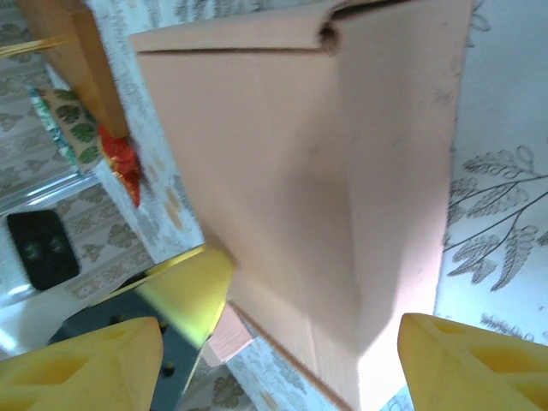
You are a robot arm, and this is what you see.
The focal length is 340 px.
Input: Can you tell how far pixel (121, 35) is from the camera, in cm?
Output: About 24.0 centimetres.
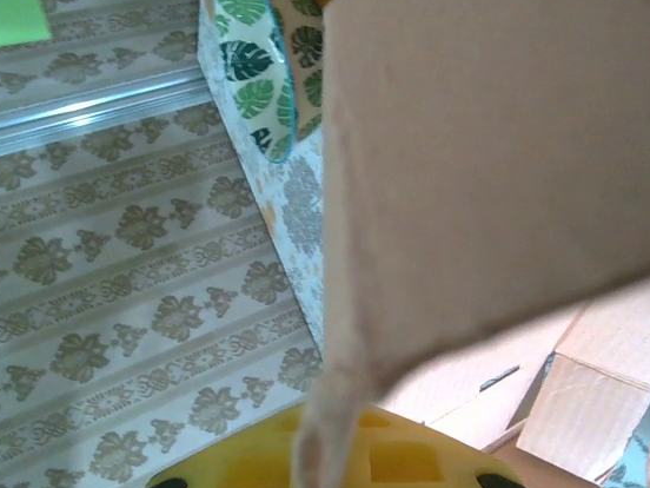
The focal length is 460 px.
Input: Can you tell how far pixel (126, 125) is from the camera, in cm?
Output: About 68.2 centimetres.
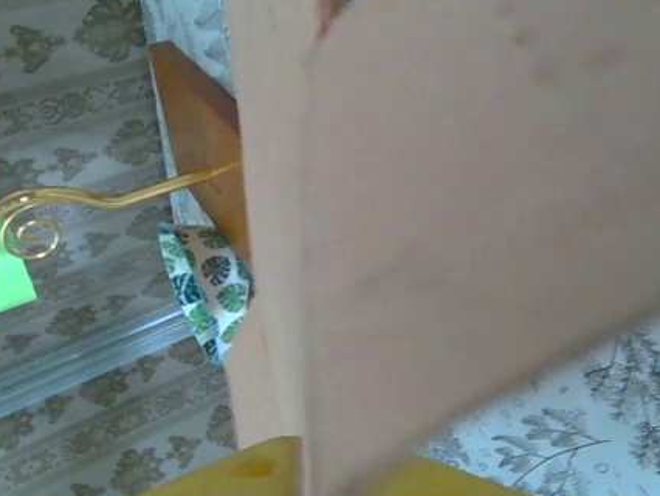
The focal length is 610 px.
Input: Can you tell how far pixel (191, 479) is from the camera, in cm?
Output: About 7.6 centimetres.
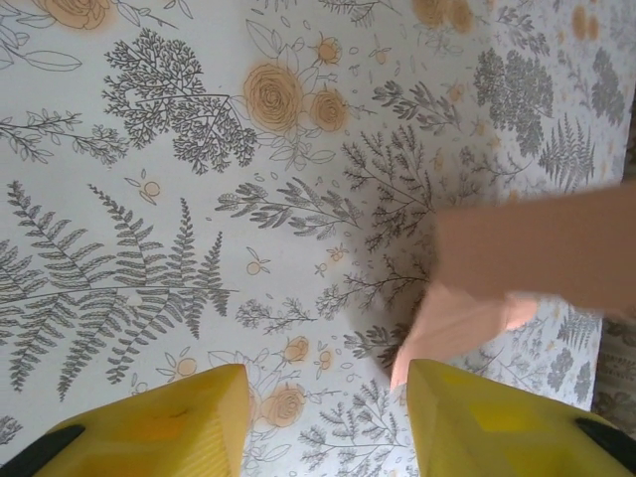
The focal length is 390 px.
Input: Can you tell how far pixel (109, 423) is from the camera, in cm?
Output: About 6.5 centimetres.
